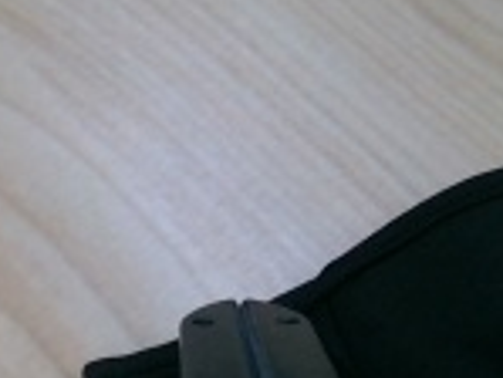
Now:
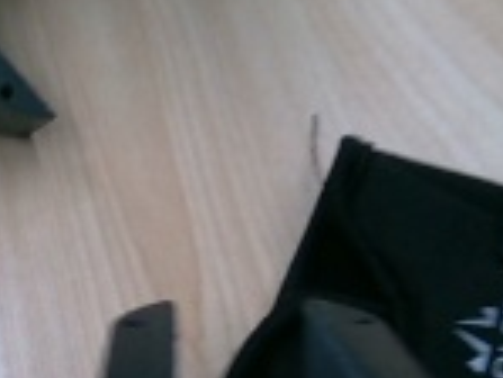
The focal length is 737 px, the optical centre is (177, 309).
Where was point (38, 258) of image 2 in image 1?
out of view
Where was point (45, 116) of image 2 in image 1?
moved
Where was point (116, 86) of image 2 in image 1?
out of view
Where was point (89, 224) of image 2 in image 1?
out of view
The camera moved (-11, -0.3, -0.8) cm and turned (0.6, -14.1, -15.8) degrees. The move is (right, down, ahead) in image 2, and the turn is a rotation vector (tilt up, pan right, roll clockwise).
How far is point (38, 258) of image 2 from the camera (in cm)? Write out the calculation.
In image 1: out of view, so can't triangulate
Depth ≈ 16.3 cm
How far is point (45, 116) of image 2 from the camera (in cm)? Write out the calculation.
In image 1: it moved, so can't triangulate
Depth ≈ 16.2 cm
